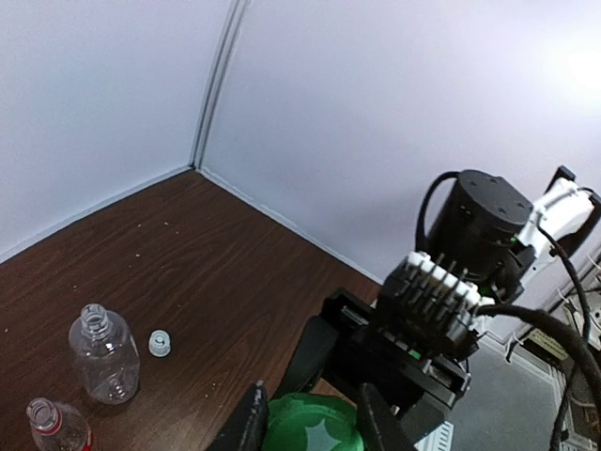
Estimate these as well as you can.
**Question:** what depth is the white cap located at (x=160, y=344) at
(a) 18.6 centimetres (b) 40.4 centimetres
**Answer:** b

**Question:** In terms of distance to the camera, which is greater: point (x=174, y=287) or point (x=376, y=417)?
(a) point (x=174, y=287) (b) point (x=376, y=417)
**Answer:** a

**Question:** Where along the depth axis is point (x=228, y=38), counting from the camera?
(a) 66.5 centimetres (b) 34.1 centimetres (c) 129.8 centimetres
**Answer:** a

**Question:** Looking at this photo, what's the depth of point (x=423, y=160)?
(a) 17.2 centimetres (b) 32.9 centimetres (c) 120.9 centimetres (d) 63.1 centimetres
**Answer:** d

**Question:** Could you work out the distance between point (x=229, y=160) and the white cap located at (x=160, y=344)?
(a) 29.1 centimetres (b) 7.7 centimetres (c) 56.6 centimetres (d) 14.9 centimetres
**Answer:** c

